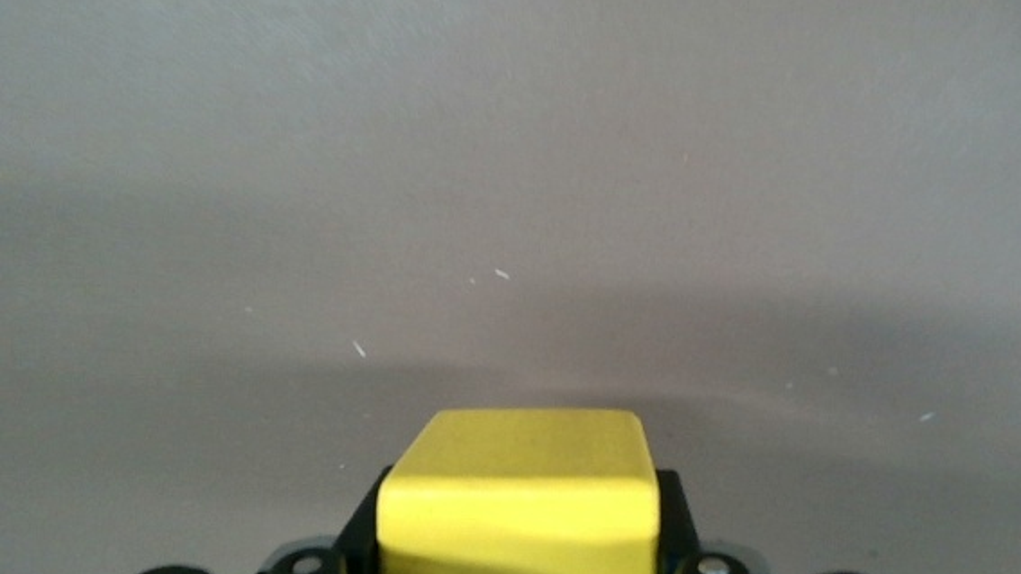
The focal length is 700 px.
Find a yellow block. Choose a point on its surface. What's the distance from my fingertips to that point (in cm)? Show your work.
Where the fingertips would meet: pixel (534, 508), depth: about 16.4 cm
Yellow block: pixel (517, 517), depth: about 12.1 cm
Ahead = object depth - fingertip depth = 12.1 - 16.4 = -4.3 cm
Right of the fingertips: about 0.0 cm
Down from the fingertips: about -1.4 cm
Straight-line distance = sqrt(ahead^2 + right^2 + down^2) = sqrt((-4.3)^2 + 0.0^2 + (-1.4)^2) = 4.5 cm
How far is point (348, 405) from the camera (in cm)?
23.5
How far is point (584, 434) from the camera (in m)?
0.153
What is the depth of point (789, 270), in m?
0.229
